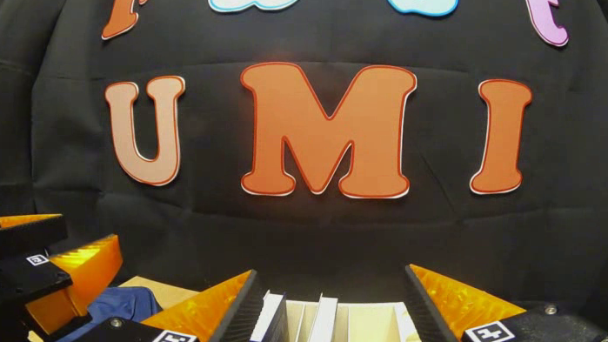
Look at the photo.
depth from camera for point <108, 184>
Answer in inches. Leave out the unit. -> 25.9
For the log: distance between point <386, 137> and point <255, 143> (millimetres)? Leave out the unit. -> 284
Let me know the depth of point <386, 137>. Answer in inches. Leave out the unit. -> 21.9
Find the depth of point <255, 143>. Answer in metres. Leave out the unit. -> 0.611
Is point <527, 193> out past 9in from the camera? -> Yes.
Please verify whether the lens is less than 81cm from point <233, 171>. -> Yes.
